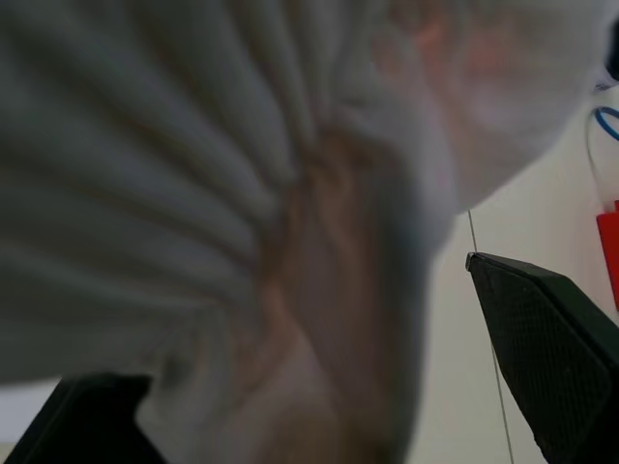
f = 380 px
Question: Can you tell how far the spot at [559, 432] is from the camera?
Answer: ~2.6 inches

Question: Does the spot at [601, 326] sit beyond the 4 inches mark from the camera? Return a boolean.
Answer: False

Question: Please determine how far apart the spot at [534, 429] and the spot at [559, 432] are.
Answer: ~0.3 inches

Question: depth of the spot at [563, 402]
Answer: ~2.5 inches

